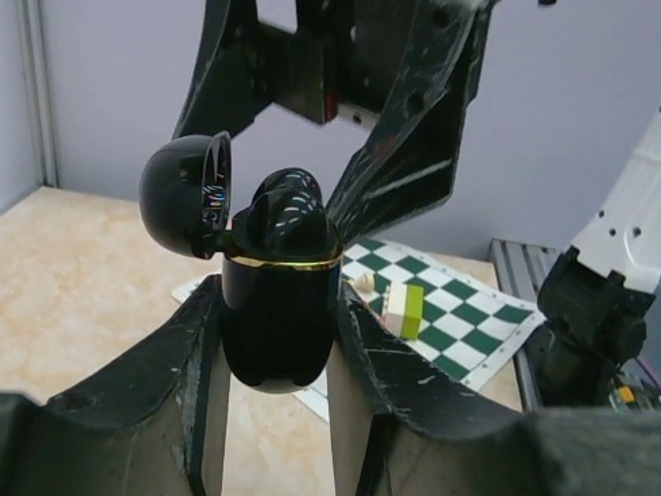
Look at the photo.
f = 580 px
Q: For the point at (x=283, y=142) and the point at (x=587, y=322), which is farther from the camera? Tell me briefly.
A: The point at (x=283, y=142) is more distant.
Q: Okay, the point at (x=321, y=92) versus the point at (x=189, y=228): which one's closer to the camera? Tell me briefly.
A: Closer: the point at (x=189, y=228)
Q: Could you estimate how far the point at (x=558, y=239) is from the camera in m? Tell me briefly.
A: About 0.898 m from the camera.
Q: Estimate the distance from the camera to the point at (x=443, y=233). [m] Tell me briefly.
A: It's roughly 0.915 m from the lens.
Q: Is the gap between the camera and the point at (x=455, y=223) smaller than 0.38 m?
A: no
